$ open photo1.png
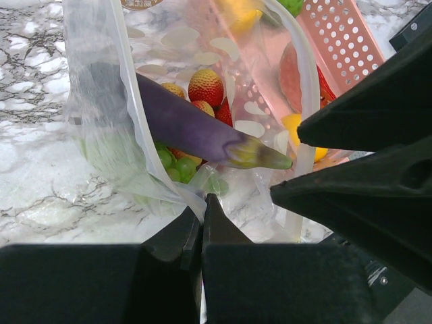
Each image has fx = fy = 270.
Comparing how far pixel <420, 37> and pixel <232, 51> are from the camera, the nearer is pixel <420, 37>.
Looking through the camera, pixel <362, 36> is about 37.0 cm away.
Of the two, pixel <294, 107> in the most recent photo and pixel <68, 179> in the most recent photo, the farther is pixel <294, 107> in the most recent photo.
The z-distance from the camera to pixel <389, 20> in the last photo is 51.3 cm.
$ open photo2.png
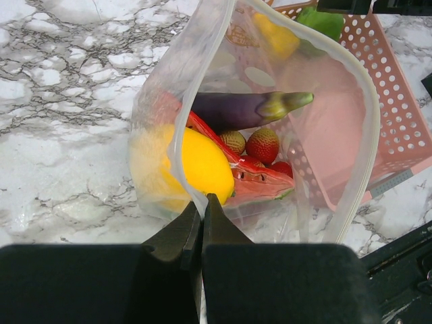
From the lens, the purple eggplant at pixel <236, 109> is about 23.8 cm away.
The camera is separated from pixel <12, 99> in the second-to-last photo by 28.4 cm.
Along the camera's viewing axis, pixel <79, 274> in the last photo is 3.1 cm out.
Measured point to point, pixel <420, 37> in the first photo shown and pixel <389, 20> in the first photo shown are 54.2 cm apart.
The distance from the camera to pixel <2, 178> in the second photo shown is 28.4 cm.
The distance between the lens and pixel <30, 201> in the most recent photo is 28.8 cm.
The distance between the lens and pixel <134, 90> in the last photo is 34.3 cm.
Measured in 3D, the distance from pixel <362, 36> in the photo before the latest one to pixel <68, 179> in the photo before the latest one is 42.8 cm.
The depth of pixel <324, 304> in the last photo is 2.9 cm.
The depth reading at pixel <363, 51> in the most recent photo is 40.5 cm.
